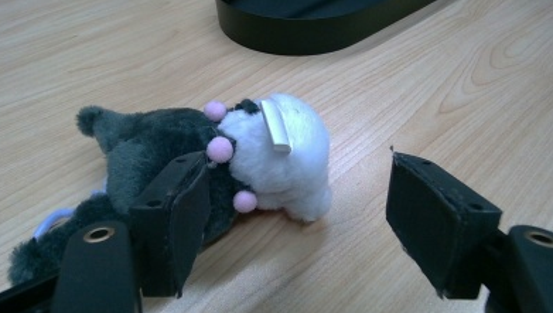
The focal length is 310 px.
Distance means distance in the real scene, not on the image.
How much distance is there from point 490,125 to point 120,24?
320 millimetres

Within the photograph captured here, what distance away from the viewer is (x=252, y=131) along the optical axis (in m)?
0.12

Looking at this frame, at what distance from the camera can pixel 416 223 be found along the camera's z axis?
0.273 feet

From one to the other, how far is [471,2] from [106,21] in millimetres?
362

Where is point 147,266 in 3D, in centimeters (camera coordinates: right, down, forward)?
(-2.9, 2.5, 6.9)

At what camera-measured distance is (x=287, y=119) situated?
0.408ft

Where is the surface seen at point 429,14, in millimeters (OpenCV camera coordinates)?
(145, -134, 292)

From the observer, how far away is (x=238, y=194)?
130 mm

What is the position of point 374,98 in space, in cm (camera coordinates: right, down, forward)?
(6.8, -4.0, 21.5)

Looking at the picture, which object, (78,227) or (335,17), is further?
(335,17)

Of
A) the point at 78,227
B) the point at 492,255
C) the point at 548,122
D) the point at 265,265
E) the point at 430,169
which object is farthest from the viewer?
the point at 548,122

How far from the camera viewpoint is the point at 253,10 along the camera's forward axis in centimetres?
29.8

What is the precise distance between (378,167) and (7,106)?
10.22 inches

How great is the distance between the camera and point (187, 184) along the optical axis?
0.264 feet

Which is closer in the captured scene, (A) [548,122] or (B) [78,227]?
(B) [78,227]

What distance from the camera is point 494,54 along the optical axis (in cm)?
24.7

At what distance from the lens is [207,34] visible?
27.7cm

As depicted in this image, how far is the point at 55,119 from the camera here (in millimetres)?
207

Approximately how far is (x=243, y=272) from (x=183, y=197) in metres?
0.08

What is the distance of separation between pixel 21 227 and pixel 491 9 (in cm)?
40.6

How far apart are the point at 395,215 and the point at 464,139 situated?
0.13 metres

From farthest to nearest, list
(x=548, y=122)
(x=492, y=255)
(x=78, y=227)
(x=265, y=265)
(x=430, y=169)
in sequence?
1. (x=548, y=122)
2. (x=265, y=265)
3. (x=78, y=227)
4. (x=430, y=169)
5. (x=492, y=255)
